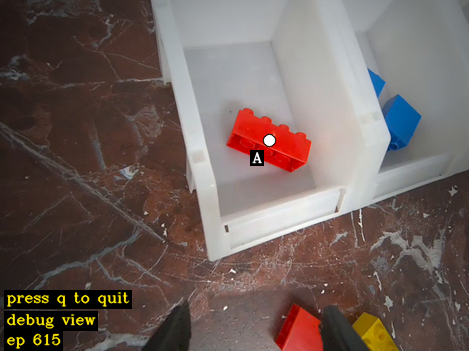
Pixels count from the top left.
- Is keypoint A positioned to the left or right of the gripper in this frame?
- right
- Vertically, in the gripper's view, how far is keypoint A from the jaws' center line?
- up 2.1 centimetres
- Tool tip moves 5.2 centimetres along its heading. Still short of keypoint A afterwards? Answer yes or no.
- yes
